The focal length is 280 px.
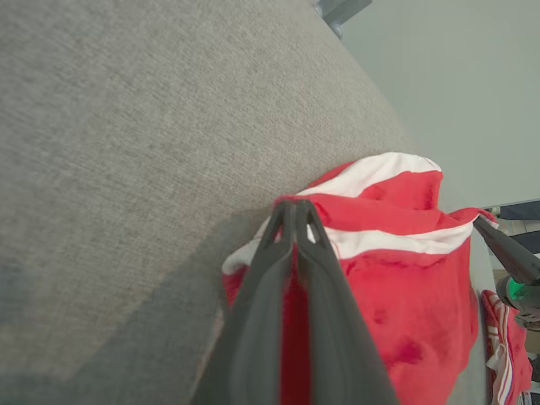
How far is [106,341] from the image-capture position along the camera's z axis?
0.301ft

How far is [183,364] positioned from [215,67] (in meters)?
0.136

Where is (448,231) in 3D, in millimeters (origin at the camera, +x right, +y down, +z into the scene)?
(163, 26, 238)

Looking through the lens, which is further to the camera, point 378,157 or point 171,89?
point 378,157

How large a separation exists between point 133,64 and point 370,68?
25.37 inches

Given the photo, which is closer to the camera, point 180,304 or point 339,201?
point 180,304

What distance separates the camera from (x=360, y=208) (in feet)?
0.573

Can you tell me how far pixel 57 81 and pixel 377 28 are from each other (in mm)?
622

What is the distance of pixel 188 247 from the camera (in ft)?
0.374

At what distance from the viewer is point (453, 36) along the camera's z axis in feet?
1.672

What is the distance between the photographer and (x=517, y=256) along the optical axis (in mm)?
283

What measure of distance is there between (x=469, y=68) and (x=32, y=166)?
76.3 centimetres

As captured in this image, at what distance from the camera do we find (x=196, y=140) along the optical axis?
0.409 feet

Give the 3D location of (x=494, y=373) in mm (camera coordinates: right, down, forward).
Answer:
(302, 232, 345)

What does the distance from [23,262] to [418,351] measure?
225 millimetres

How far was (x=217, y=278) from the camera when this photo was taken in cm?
12.0

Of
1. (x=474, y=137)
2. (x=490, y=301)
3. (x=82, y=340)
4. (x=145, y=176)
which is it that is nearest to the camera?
(x=82, y=340)

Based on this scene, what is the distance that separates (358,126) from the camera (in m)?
0.231

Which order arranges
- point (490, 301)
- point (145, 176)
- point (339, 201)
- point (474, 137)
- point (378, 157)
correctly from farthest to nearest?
point (474, 137) → point (490, 301) → point (378, 157) → point (339, 201) → point (145, 176)

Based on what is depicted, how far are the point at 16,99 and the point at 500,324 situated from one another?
50.9 cm

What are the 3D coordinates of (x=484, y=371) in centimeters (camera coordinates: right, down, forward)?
(27.8, 22.1, 33.4)

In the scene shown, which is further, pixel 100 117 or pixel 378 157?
pixel 378 157

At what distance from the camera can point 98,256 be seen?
9.4 cm
